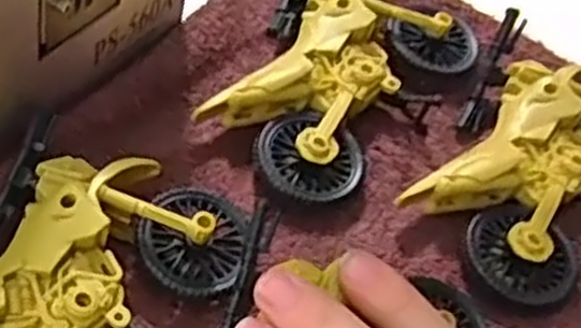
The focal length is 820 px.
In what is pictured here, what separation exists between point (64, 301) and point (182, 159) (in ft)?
0.263

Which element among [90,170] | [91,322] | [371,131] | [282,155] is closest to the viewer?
[91,322]

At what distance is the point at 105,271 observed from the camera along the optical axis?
0.758 ft

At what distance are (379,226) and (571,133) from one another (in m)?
0.081

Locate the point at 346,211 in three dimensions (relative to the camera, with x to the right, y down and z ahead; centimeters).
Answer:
(1.9, 1.6, 28.6)

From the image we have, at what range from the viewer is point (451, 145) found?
12.49 inches

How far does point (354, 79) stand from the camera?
305 millimetres

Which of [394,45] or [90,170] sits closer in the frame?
[90,170]

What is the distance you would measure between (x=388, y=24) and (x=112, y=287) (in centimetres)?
16.5

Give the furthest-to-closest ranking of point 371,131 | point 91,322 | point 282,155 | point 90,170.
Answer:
point 371,131
point 282,155
point 90,170
point 91,322

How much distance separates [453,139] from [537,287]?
6.9 centimetres

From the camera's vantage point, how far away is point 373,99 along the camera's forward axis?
314 millimetres

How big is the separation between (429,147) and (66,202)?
5.70 inches

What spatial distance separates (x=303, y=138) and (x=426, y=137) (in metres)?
0.059

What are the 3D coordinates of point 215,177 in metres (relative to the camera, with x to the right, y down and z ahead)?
(-0.026, 0.005, 0.281)

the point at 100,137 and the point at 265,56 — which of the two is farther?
the point at 265,56

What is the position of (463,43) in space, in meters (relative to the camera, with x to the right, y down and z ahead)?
(0.067, -0.047, 0.342)

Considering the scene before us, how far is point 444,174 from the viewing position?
28.6 cm

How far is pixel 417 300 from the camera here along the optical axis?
0.770 ft

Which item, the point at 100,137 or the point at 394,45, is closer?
the point at 100,137

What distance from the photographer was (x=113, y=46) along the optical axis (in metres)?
0.275

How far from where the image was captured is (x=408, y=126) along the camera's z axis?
0.318 metres

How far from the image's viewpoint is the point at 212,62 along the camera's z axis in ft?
1.015
